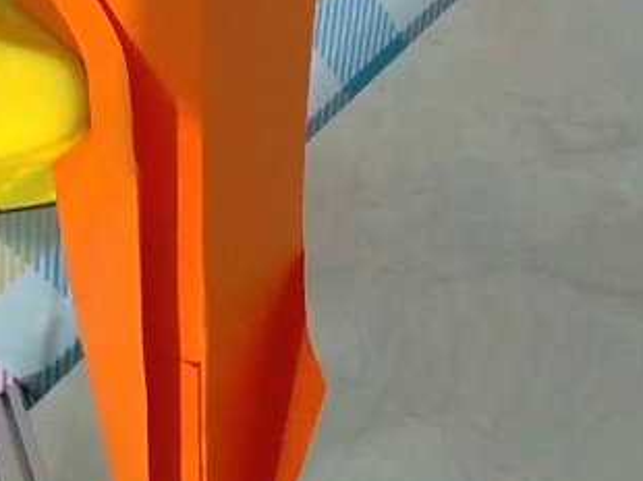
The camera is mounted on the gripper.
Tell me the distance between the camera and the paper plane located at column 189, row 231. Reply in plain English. The camera is separated from the paper plane located at column 189, row 231 by 143 mm.
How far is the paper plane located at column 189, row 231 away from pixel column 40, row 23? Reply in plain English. The paper plane located at column 189, row 231 and pixel column 40, row 23 are 56 mm apart.
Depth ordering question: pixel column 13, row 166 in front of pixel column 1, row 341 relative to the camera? yes
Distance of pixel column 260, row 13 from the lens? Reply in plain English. The camera is separated from pixel column 260, row 13 by 149 mm.
